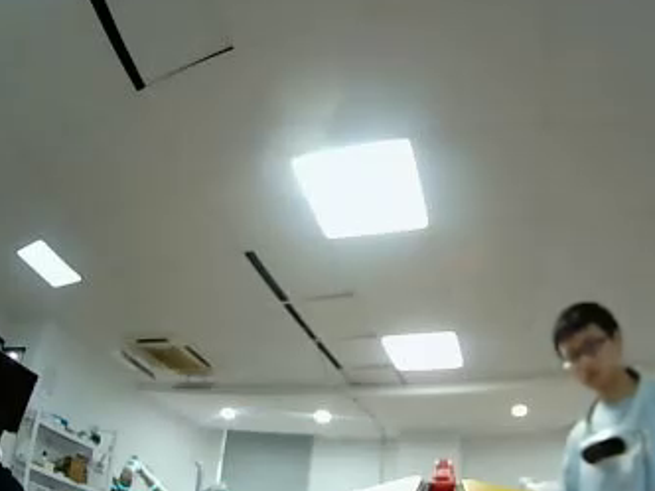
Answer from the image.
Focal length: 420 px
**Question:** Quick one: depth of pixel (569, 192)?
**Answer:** 1.86 m.

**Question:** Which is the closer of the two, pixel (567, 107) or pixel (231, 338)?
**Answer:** Pixel (567, 107).

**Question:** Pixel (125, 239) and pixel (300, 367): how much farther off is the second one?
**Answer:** 1.20 m.

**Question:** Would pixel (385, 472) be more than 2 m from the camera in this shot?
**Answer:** Yes.

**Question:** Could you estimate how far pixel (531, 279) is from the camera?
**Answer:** 2.45 m.

